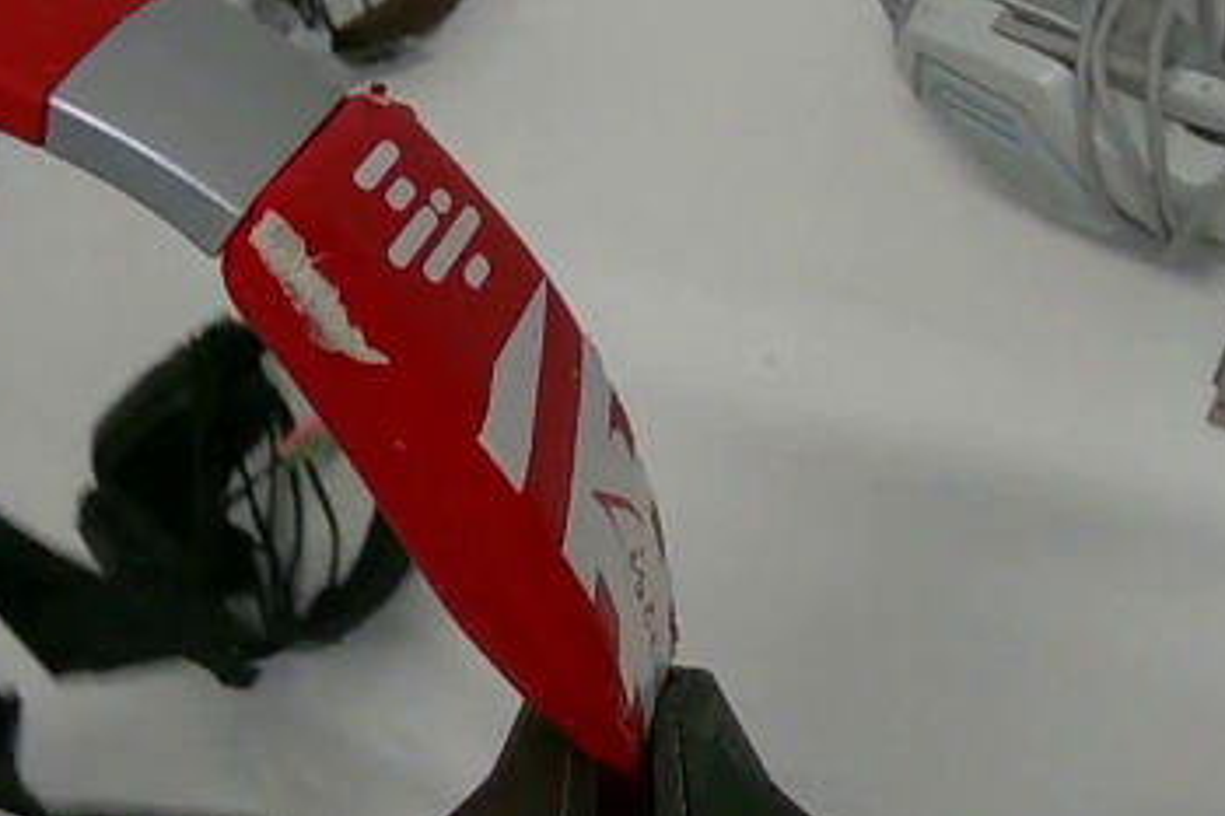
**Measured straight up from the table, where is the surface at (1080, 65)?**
approx. 0.094 metres

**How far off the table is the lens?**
approx. 0.466 metres

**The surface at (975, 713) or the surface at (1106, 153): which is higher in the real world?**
the surface at (1106, 153)

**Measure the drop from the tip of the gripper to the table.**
approx. 0.342 metres

